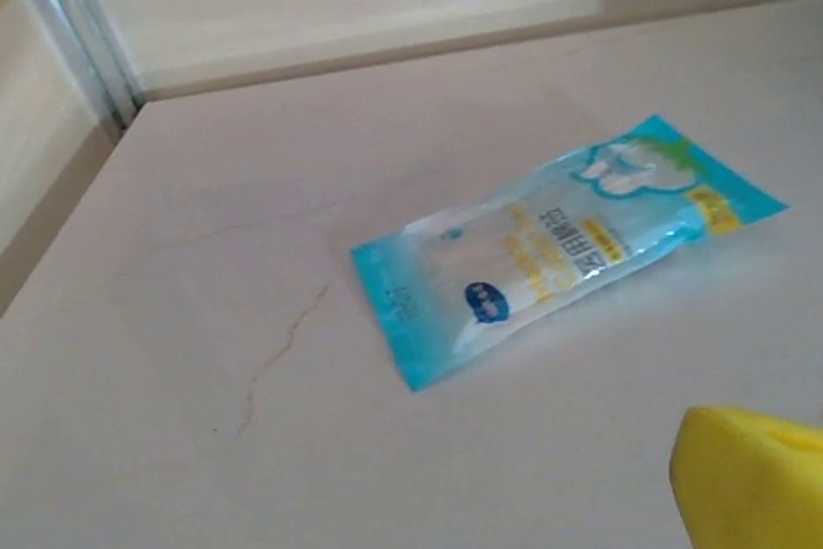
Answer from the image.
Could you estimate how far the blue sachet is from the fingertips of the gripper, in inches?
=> 9.6 inches.
